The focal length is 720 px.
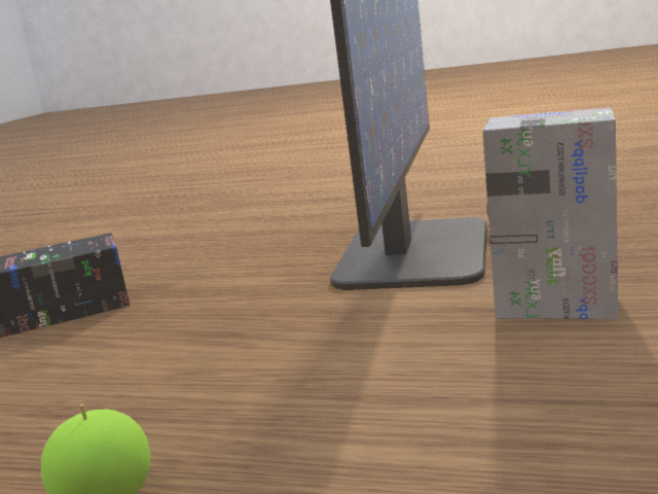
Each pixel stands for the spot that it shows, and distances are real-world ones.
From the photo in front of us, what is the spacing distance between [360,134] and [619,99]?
1402 millimetres

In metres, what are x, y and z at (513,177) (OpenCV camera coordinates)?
(0.158, -0.060, 0.619)

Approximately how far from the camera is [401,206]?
829 millimetres

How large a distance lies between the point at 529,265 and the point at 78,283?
0.49m

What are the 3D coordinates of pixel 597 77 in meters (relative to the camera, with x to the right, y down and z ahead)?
(0.820, -0.516, 2.203)

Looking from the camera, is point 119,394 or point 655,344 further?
point 119,394

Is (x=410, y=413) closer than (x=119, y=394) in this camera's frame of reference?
Yes

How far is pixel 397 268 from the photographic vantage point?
0.80 meters

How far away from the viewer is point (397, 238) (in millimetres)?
841

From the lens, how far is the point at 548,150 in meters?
0.60

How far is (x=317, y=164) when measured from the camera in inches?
58.74

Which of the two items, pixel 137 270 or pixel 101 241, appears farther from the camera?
pixel 137 270

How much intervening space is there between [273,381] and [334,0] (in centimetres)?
30.9

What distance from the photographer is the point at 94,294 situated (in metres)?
0.81

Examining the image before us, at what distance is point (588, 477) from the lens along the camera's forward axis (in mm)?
438

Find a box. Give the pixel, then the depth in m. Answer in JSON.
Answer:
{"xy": [553, 214], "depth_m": 0.619}

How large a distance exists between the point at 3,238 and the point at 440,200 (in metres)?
0.74

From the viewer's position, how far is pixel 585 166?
1.964 ft

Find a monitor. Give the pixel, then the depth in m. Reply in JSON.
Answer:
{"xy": [389, 153], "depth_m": 0.702}
